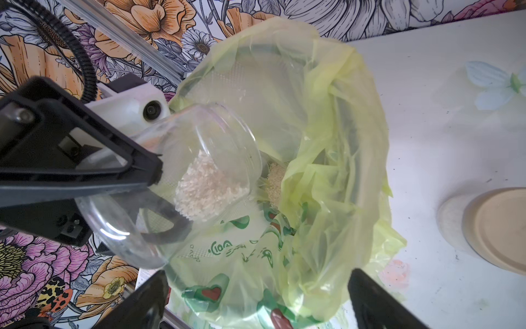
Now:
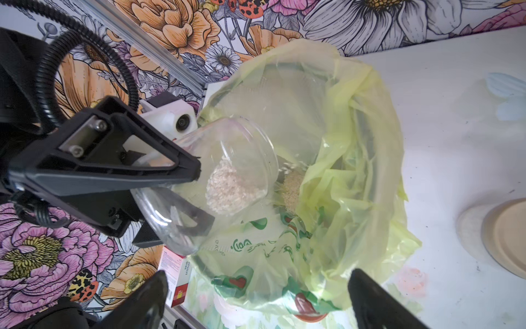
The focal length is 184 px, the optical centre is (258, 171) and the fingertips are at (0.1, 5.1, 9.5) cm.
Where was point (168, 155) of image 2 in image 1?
[120, 153]
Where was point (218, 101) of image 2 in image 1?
[188, 90]
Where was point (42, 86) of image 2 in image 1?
out of view
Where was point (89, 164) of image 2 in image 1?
[3, 169]
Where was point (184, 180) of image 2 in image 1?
[140, 185]
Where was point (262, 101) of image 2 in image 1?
[237, 90]
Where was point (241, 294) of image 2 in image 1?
[214, 308]
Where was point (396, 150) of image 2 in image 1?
[380, 143]
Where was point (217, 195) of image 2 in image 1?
[187, 199]
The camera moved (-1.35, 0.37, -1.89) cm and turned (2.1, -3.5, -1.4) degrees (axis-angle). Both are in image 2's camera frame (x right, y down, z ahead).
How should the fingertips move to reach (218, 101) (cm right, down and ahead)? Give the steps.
Match in image 1: (188, 90)
Lens distortion: small
Without the rotation = (188, 90) rotated by (-2.1, 3.5, 1.4) degrees = (203, 98)
Parallax in x = 203 - 218 = -15 px
Pixels from centre = 203 - 258 = -55 px
Depth = (focal length · move right - pixels from centre · move ahead) / parallax = (184 · (-1.35) - (-55) · (-1.89)) / (-15) = (-248.4 - 103.95) / (-15) = -352.35 / (-15) = 23.5 cm
Right of the camera ≈ -5.1 cm
Down from the camera ≈ -8.4 cm
Offset = (right, down, depth) - fingertips = (-5.1, -8.4, 23.5) - (0.1, 5.1, 9.5) = (-5.2, -13.5, 14.0) cm
Would the fingertips close on that exact spot? no
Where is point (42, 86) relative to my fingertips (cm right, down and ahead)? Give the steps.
Match in image 1: out of view, so can't triangulate
Estimated depth ≈ 12.1 cm
Right of the camera ≈ -14.2 cm
Down from the camera ≈ -5.3 cm
Offset = (right, down, depth) - fingertips = (-14.2, -5.3, 12.1) - (0.1, 5.1, 9.5) = (-14.3, -10.4, 2.6) cm
Would the fingertips close on that exact spot? no
